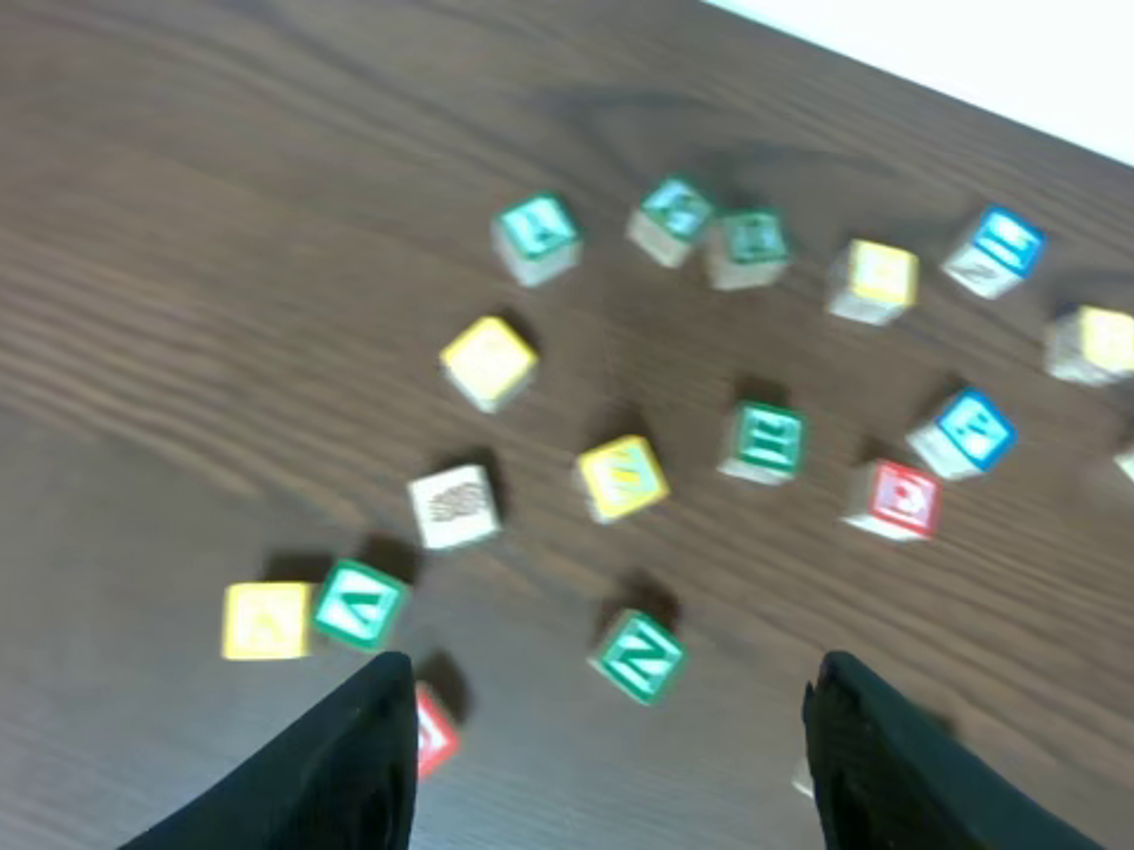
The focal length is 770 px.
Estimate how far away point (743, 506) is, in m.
0.382
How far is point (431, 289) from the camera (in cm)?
38.7
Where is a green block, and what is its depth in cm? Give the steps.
Pixel: (641, 657)
Edge pixels: (610, 632), (670, 681)
Size in the image = sqrt((670 - 610)**2 + (681 - 632)**2) = 77 px
True size ~ 3.3 cm
Depth = focal length * true size / size in the image = 770 * 3.3 / 77 = 33.0 cm
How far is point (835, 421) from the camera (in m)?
0.399
